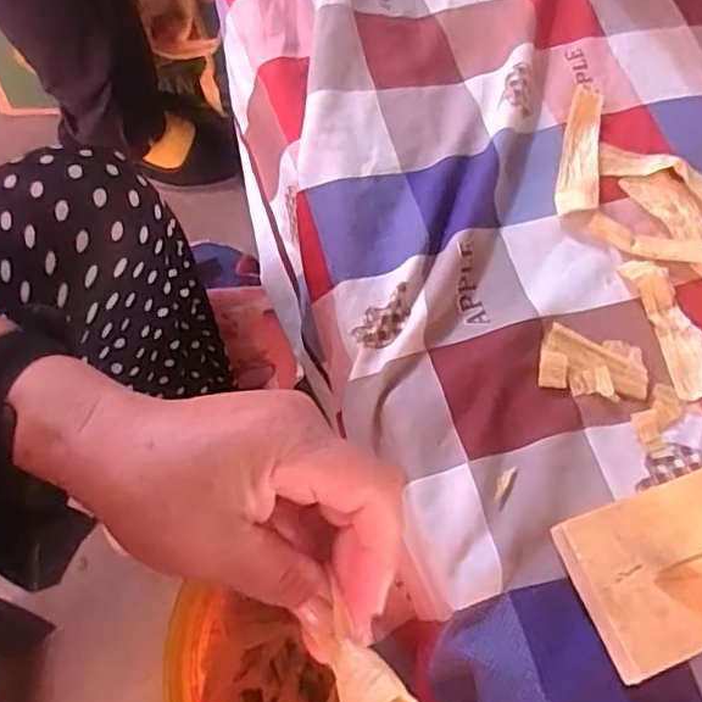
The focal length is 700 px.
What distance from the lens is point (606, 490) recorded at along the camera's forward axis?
0.41m

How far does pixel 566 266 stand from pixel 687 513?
0.17m

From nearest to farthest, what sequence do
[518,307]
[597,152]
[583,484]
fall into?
[583,484] < [518,307] < [597,152]

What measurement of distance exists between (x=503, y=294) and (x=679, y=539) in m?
0.17

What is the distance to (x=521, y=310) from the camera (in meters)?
0.45

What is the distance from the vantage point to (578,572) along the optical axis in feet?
1.23

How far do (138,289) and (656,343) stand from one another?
1.050ft

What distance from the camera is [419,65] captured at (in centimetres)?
53.2

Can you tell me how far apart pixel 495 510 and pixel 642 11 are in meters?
0.44

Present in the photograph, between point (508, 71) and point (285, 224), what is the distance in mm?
206

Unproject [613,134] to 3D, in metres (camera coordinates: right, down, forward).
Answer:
(0.197, -0.163, 0.525)

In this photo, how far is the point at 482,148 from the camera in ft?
1.64

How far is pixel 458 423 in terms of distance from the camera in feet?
1.38

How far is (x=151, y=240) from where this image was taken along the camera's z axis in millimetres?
386

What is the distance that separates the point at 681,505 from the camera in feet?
1.28

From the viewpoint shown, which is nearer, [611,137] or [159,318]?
[159,318]

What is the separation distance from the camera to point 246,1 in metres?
0.53

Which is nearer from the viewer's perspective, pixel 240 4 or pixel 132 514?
pixel 132 514

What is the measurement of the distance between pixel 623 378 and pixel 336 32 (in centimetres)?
32.2

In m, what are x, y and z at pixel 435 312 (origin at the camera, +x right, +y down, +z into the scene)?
(0.053, -0.025, 0.443)

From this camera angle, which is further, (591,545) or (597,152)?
(597,152)

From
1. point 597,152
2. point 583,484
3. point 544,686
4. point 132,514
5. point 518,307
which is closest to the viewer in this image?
point 132,514

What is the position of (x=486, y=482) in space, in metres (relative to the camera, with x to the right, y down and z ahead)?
(0.075, 0.072, 0.406)
